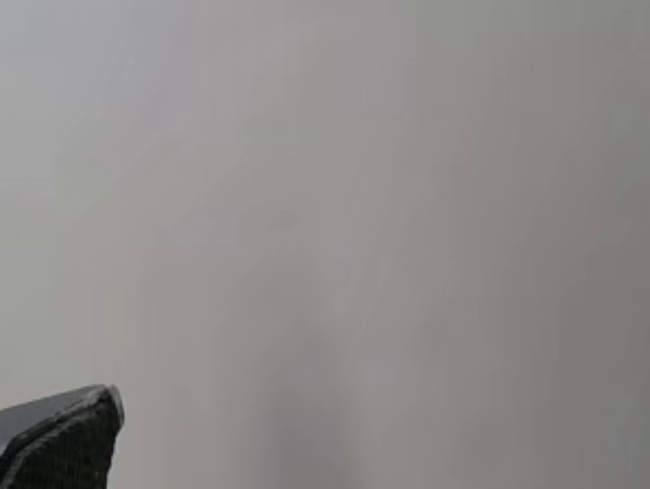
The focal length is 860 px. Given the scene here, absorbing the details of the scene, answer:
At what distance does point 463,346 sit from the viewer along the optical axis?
13.8 cm

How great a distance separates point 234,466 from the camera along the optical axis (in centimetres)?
13.3

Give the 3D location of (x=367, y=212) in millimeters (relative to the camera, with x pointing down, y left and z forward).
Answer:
(-5, -7, 150)

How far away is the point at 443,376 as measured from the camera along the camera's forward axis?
13.6 cm

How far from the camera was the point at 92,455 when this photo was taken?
3.55 inches

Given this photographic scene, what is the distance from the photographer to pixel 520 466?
128mm

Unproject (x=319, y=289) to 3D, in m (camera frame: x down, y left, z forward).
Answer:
(0.008, 0.001, 0.145)

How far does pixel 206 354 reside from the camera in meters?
0.14

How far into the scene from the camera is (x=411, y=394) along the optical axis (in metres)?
0.14

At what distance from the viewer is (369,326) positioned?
0.14m

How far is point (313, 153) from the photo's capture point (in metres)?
0.16

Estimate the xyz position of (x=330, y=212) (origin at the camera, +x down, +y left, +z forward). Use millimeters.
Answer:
(-5, -1, 151)
